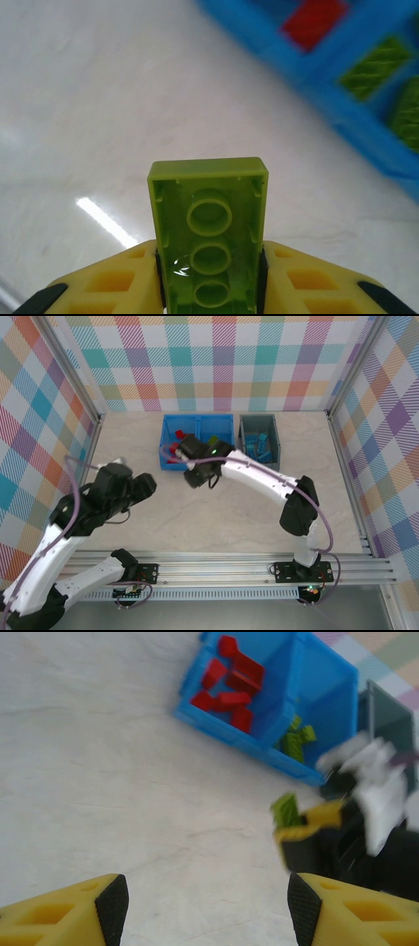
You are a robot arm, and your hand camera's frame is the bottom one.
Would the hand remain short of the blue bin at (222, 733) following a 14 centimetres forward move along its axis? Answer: yep
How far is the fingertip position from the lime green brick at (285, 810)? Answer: about 19.4 centimetres
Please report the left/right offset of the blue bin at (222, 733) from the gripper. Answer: 2.7 centimetres right
